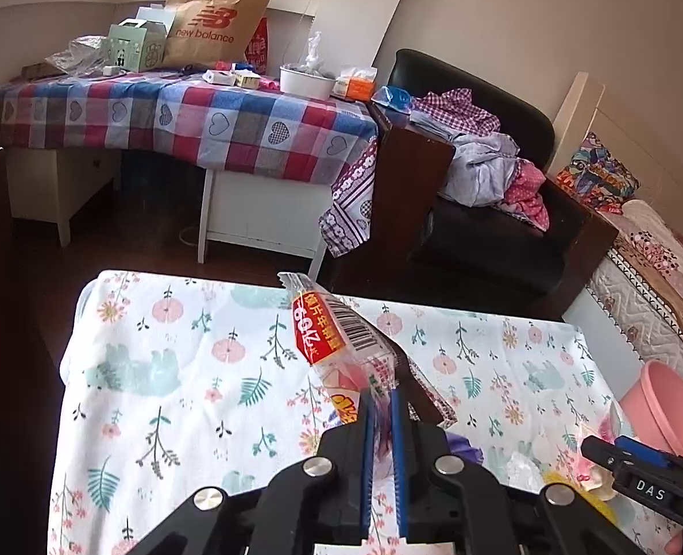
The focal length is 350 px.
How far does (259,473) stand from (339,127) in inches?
31.41

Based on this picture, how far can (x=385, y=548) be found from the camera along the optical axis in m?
0.152

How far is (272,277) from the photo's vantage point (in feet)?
3.561

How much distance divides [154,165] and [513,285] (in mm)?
1442

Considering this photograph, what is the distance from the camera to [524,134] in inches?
51.02

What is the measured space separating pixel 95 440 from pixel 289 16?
1.583m

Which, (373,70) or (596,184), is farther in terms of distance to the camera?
(596,184)

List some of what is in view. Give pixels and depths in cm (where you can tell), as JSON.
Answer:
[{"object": "desk", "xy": [180, 115], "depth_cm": 73.6}, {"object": "clear snack wrapper", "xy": [330, 334]}, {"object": "brown paper bag", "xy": [215, 18]}, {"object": "black armchair", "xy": [479, 242], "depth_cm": 96.6}]

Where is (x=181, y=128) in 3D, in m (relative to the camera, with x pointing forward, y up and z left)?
(0.754, 0.368, 0.398)

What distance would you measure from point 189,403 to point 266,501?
16.0cm

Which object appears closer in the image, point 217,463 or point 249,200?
point 217,463

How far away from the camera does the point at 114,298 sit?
227mm

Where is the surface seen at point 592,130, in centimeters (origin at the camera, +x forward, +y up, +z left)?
(130.3, 76.2, -118.7)

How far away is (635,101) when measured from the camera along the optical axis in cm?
127.8

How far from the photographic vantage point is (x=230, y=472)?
0.168 metres

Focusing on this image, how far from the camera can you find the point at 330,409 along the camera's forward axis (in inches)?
8.71

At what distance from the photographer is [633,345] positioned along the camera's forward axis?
2.849ft

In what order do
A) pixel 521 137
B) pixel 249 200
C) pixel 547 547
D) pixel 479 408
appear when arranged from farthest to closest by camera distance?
1. pixel 521 137
2. pixel 249 200
3. pixel 479 408
4. pixel 547 547
